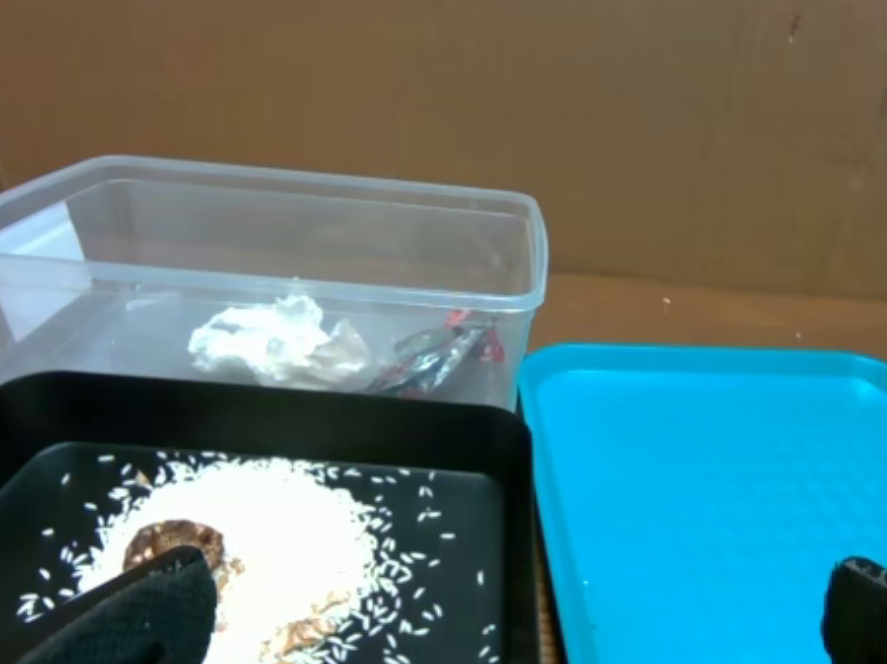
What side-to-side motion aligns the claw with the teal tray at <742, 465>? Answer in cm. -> 13.3 centimetres right.
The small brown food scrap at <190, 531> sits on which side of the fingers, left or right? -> Left.
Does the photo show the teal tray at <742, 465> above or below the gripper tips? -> Above.
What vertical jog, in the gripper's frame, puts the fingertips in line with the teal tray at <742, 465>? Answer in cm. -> 15.9 centimetres down.
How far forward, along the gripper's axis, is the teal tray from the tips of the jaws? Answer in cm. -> Approx. 24.9 centimetres.
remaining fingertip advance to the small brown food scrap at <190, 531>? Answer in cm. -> Approx. 13.3 centimetres.
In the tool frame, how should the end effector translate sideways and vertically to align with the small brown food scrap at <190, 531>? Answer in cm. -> 13.7 centimetres left; 10.8 centimetres down.
